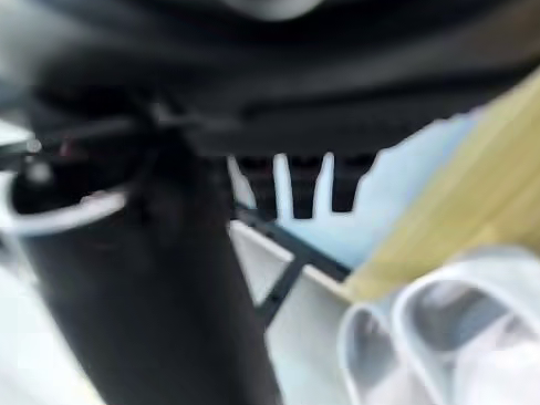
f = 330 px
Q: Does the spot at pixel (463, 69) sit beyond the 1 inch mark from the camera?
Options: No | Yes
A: Yes
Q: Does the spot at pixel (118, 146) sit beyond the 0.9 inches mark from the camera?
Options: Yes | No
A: Yes
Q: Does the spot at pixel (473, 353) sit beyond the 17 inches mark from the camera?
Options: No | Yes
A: No
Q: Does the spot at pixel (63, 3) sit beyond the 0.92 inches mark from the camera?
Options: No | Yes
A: Yes
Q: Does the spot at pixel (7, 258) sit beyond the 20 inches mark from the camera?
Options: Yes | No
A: No
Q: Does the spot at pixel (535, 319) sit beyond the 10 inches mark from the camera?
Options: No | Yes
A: No
